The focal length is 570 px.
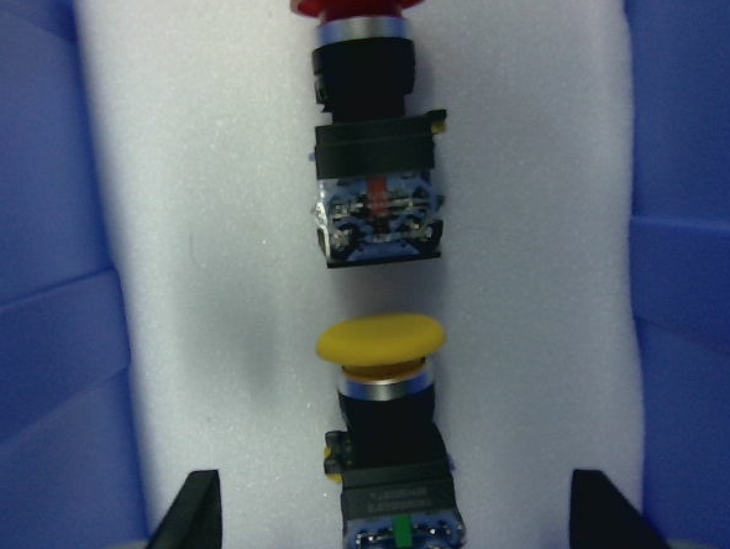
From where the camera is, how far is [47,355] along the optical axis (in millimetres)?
148

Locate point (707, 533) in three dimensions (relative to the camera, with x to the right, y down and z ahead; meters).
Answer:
(0.098, 0.075, 0.165)

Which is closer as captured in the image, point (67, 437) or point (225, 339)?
point (67, 437)

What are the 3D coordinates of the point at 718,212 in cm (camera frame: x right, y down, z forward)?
(9.0, -1.6, 14.7)

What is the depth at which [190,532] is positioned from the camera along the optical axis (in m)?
0.118

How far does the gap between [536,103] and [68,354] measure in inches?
6.26

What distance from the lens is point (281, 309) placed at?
191mm

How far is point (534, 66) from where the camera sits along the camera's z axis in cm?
18.2

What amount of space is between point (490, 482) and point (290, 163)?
5.04 inches

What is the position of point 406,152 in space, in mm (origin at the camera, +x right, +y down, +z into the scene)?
(11, -33, 155)

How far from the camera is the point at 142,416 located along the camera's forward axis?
0.194 meters

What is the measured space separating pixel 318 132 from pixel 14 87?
0.261ft

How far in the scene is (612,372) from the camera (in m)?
0.195

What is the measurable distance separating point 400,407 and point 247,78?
0.112 metres

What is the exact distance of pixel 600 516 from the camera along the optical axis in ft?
0.421

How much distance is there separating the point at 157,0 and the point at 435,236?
0.114m

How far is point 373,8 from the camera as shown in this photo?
0.495 feet

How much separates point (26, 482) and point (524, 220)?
0.520 ft

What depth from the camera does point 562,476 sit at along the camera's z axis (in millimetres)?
199

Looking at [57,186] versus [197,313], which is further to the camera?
[197,313]
